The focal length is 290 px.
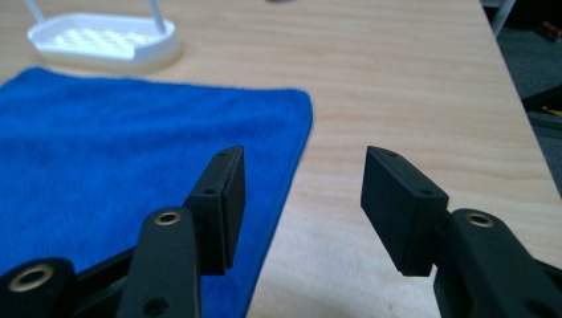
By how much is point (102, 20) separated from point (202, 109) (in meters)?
0.204

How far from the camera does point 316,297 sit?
13.2cm

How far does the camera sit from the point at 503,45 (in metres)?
1.538

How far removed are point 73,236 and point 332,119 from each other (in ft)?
0.586

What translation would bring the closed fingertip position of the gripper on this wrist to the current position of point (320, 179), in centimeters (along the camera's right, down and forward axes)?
(1.6, 0.6, 6.5)

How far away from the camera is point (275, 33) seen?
320mm

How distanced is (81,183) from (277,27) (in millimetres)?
255

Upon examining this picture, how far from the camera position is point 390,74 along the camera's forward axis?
25.2cm

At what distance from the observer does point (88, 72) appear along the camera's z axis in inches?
11.17

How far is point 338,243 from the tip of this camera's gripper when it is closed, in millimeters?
57

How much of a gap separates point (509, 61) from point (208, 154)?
1.787m

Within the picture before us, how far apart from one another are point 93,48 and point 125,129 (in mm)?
140

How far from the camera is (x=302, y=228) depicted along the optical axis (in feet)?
0.512

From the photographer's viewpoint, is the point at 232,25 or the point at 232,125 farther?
the point at 232,25

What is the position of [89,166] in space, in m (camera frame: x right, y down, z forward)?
(-0.129, 0.005, 0.193)

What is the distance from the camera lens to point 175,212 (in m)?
0.072

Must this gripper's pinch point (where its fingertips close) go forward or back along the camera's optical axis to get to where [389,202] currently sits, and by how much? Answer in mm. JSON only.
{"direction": "back", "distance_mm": 26}

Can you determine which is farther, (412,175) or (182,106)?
(182,106)

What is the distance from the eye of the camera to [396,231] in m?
0.082

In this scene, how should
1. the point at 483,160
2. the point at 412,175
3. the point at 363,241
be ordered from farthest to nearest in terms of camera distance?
1. the point at 483,160
2. the point at 363,241
3. the point at 412,175

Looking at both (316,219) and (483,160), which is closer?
(316,219)

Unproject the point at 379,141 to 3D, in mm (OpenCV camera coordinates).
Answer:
(68, -12, 197)

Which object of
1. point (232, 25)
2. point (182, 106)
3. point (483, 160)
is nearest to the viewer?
point (483, 160)

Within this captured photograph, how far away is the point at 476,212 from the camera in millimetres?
69

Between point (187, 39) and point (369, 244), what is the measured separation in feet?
0.961

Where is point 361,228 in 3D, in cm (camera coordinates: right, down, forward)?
(4.3, 3.7, 15.4)

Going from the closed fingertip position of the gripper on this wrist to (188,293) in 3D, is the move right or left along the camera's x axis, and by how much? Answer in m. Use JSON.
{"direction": "left", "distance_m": 0.024}
